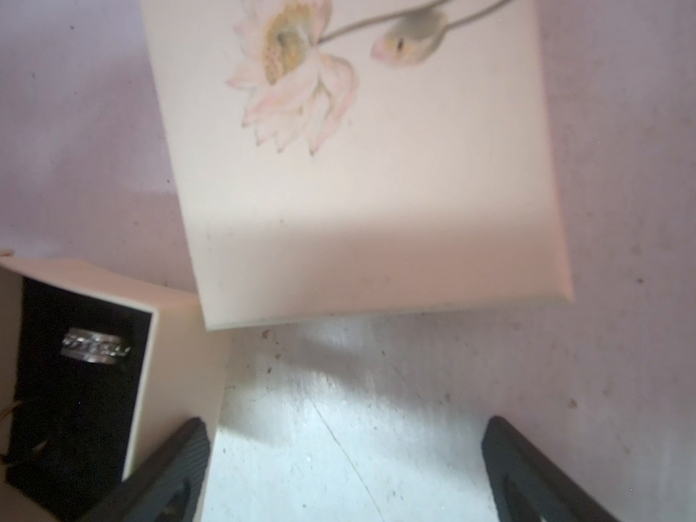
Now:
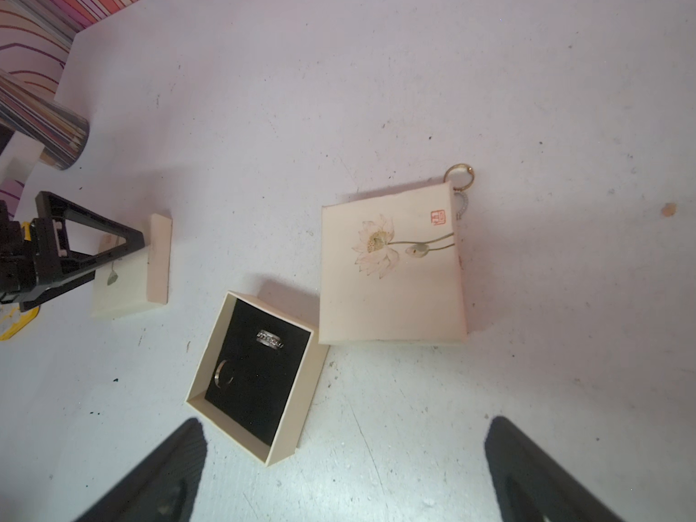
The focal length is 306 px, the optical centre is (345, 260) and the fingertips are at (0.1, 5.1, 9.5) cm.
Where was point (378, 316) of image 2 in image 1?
[323, 261]
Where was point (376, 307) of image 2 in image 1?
[315, 231]
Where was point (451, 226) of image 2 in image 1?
out of view
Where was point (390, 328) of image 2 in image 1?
[358, 286]
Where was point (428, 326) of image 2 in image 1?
[466, 263]
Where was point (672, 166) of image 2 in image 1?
out of view
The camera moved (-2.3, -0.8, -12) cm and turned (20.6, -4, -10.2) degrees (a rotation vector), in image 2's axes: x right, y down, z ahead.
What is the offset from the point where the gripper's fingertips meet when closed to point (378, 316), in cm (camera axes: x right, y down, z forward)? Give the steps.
In image 1: (323, 261)
Lens distortion: small
With the camera's turn undone = (323, 261) rotated by (-20.6, 4, 10.2) degrees = (334, 373)
Disparity in y = 373 - 316 = 57 px
Pixels from centre = 373 - 260 = 113 px
Depth = (focal length · move down - pixels from centre · move ahead) / disparity = (306 · (-0.8) - 113 · (-12)) / 57 = (-244.8 - (-1356)) / 57 = 1111.2 / 57 = 19.5 cm
Right of the camera ≈ 2.1 cm
Down from the camera ≈ 3.3 cm
From the fingertips = (right, down, depth) - fingertips = (2.1, 3.3, 19.5) - (0.1, 5.1, 9.5) = (2.0, -1.8, 10.0) cm
Between the fingers? no
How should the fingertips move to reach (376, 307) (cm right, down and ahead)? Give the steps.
In image 1: (315, 231)
Lens distortion: small
With the camera's turn undone = (315, 231) rotated by (-20.6, 4, 10.2) degrees = (332, 339)
Disparity in x = 332 - 376 = -44 px
Pixels from centre = 332 - 345 = -13 px
Depth = (focal length · move right - pixels from centre · move ahead) / disparity = (306 · (-2.3) - (-13) · (-12)) / (-44) = (-703.8 - 156) / (-44) = -859.8 / (-44) = 19.5 cm
Right of the camera ≈ 2.0 cm
Down from the camera ≈ 2.8 cm
From the fingertips = (right, down, depth) - fingertips = (2.0, 2.8, 19.5) - (0.1, 5.1, 9.5) = (1.9, -2.3, 10.0) cm
Between the fingers? no
